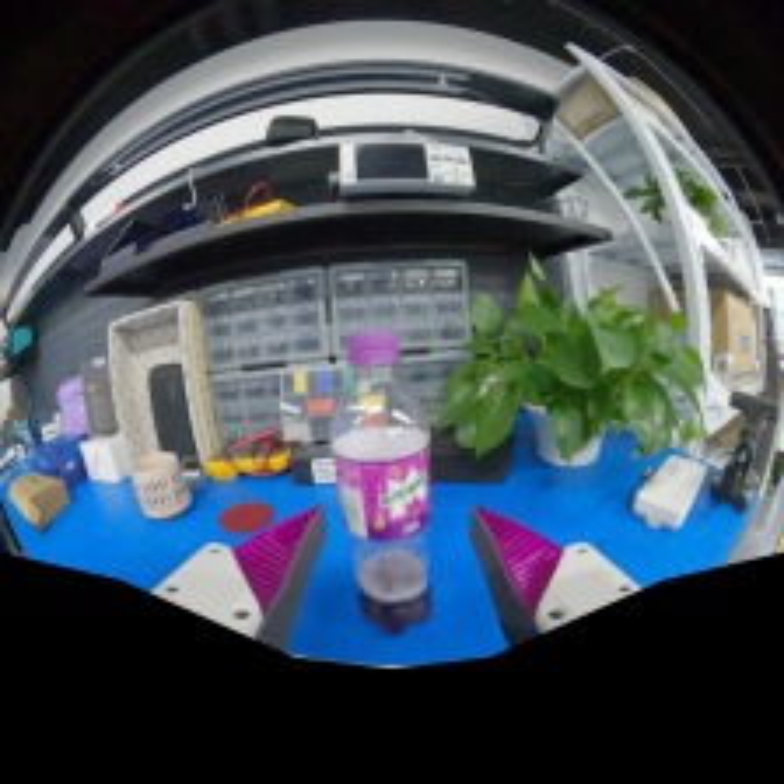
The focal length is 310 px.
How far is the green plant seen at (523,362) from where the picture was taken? 35.6 cm
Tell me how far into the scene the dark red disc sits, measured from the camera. 38.4 cm
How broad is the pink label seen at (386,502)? 5.4 cm
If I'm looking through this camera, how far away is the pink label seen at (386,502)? 16.2 cm
